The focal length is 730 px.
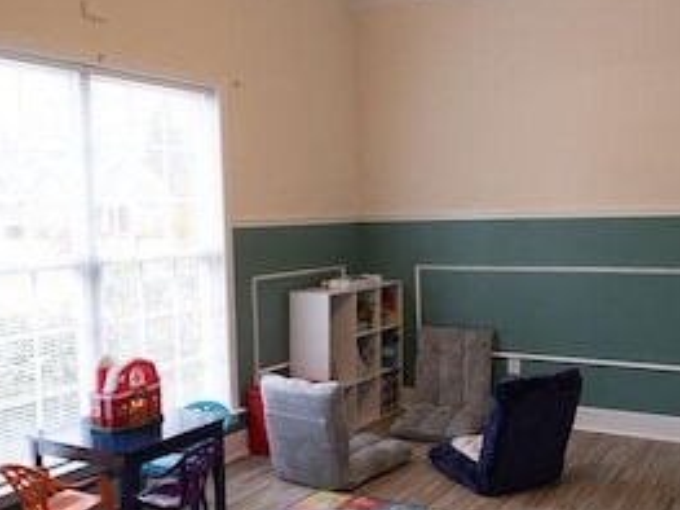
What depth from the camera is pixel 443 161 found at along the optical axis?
5.37 m

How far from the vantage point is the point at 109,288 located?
3.89 metres

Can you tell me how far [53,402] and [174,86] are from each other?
1.82 meters

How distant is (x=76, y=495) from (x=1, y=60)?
1.96m

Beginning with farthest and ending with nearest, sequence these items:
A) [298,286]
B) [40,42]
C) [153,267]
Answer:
[298,286] > [153,267] > [40,42]

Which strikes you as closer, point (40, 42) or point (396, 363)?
point (40, 42)

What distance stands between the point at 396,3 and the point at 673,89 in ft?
7.05

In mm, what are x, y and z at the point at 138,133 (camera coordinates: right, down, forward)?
(-1079, -663, 4028)

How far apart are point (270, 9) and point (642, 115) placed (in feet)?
8.29

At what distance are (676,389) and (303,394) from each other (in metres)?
2.41

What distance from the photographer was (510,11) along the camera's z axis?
4.99 meters

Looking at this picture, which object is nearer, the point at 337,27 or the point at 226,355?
the point at 226,355

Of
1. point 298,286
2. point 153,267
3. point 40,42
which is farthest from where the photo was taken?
point 298,286

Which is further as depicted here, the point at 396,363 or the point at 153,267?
the point at 396,363

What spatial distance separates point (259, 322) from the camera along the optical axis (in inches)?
188

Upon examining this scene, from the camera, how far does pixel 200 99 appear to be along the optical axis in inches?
174

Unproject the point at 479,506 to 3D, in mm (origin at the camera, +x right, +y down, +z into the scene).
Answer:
(729, 1287, 3695)

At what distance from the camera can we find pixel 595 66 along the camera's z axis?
468 cm

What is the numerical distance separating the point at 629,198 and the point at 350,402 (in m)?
2.36

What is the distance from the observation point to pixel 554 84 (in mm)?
4849

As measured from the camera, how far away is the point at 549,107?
16.0 ft

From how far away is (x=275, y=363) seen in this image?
4.90m

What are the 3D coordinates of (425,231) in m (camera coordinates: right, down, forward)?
(0.67, -0.18, 5.48)
